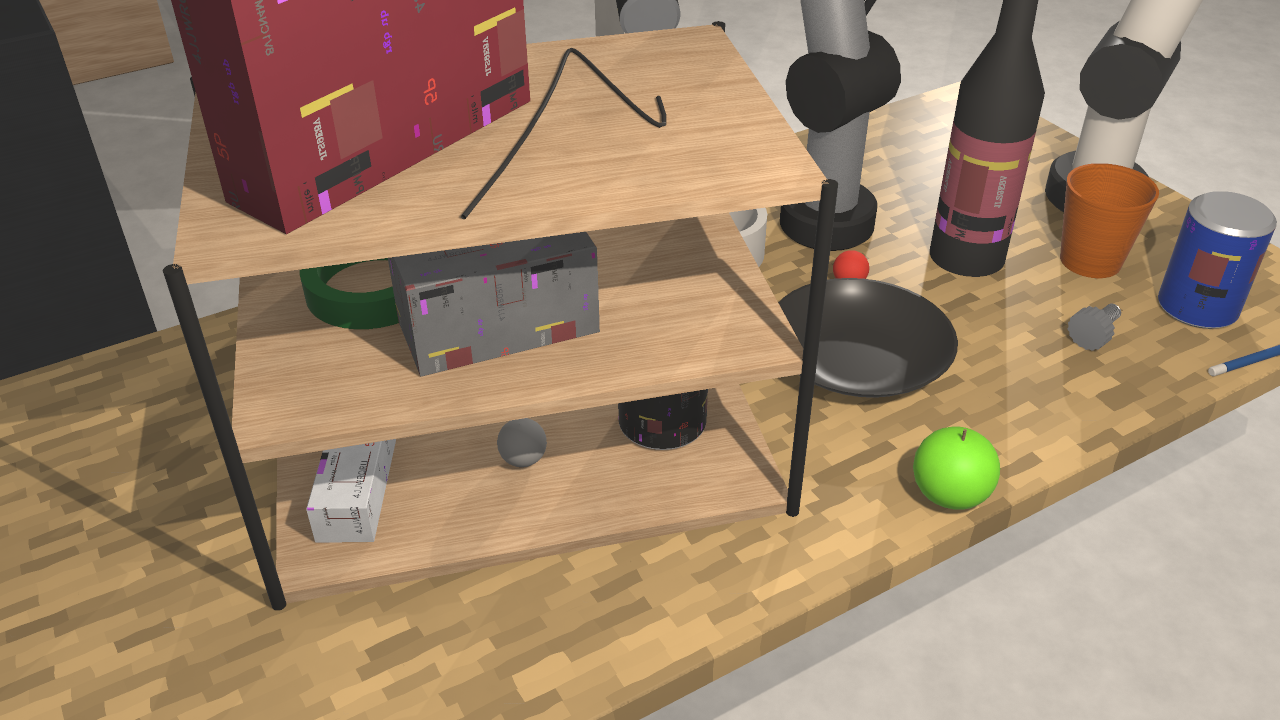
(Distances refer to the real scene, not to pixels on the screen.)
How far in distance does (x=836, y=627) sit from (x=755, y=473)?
746 mm

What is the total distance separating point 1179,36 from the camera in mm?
1123

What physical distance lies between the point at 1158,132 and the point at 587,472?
222.3 centimetres

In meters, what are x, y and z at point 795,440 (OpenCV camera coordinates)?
(0.116, 0.060, 0.864)

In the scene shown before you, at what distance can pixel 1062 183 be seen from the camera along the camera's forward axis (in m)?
1.24

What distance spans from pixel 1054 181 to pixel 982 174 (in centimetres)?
20.2

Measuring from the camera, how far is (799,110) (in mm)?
1131

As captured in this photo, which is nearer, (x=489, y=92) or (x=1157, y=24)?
(x=489, y=92)

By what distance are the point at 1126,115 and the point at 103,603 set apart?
1.02 m

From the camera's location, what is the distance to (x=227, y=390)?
1034 mm

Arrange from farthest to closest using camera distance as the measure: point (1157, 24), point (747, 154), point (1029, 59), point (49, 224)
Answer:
point (49, 224) → point (1157, 24) → point (1029, 59) → point (747, 154)

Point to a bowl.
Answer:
[875, 337]

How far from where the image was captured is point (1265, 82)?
287.0 cm

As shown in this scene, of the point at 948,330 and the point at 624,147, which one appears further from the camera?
the point at 948,330

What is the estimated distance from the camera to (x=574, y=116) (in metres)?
0.80

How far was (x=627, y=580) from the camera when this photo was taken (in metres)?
0.86

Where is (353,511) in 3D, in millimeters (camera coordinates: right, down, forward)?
(-211, 112, 858)

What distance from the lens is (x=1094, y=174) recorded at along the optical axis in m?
1.16
